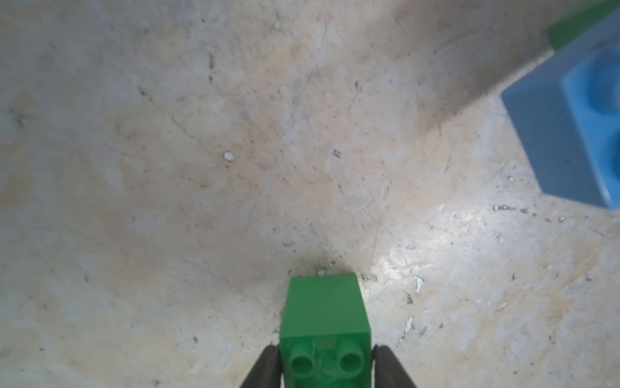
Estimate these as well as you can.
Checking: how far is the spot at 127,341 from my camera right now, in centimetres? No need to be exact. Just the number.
13

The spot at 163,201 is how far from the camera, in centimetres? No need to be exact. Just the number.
11

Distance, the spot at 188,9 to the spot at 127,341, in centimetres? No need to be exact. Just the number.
14

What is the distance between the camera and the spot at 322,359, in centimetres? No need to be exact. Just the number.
8

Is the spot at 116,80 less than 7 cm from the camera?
no

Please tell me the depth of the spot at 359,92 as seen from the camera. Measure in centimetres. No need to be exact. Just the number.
10

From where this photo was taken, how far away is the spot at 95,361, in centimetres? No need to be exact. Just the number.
13

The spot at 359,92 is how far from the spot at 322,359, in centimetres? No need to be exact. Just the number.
9

